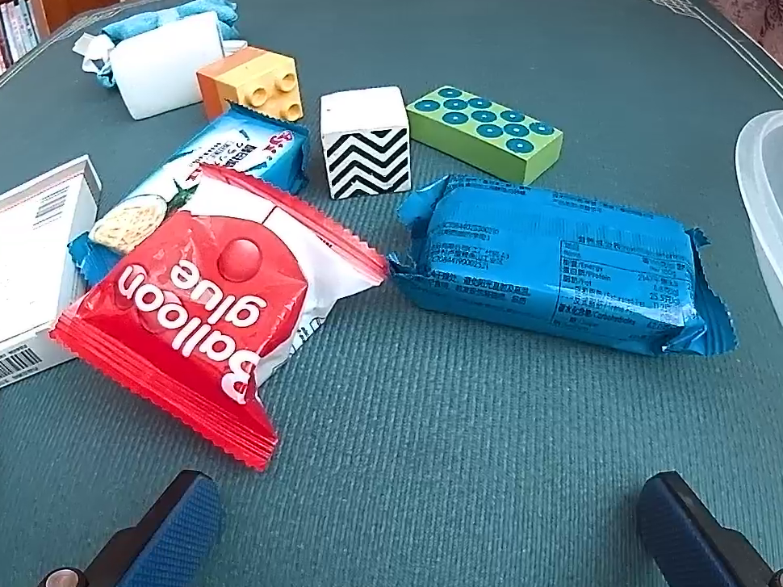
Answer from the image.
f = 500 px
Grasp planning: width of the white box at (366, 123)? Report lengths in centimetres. My estimate is 2.9 centimetres.
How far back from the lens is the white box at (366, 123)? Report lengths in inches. Maybe 6.1 inches.
